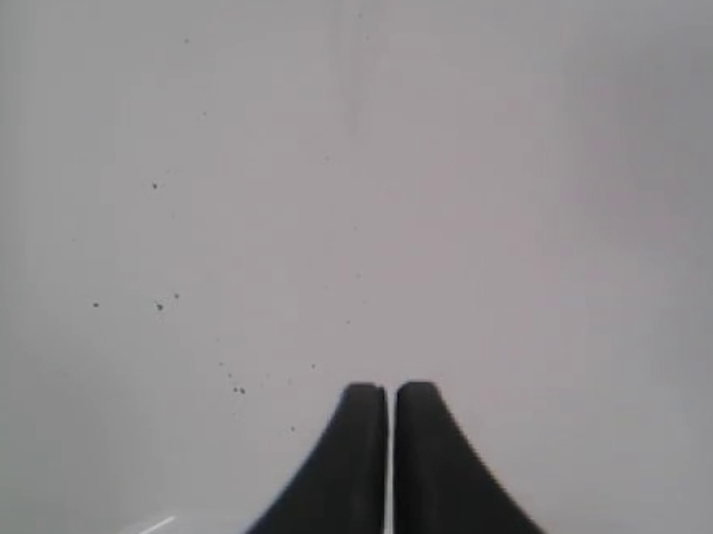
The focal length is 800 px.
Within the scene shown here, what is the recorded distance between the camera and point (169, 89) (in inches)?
31.50

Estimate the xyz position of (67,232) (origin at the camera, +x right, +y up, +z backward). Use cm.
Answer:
(-30.3, 3.7, -87.1)

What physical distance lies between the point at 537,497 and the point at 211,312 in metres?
0.356

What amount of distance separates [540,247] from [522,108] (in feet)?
0.392

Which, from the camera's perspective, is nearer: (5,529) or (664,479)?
(664,479)

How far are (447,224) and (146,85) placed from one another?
13.32 inches

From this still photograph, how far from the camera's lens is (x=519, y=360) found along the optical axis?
2.318 ft

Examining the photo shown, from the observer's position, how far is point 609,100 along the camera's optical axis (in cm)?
64.3

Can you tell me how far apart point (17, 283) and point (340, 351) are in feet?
1.262

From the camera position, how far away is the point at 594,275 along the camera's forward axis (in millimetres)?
670

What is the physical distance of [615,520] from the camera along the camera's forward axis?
0.710 m

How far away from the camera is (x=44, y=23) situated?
33.35 inches

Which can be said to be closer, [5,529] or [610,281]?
[610,281]

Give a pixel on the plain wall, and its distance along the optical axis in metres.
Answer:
[533, 111], 0.667 metres

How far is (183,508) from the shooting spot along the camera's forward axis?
2.802 feet

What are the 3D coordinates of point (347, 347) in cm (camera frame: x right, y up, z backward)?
(-0.8, -7.5, -76.4)

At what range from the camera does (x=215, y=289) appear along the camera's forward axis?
31.91 inches
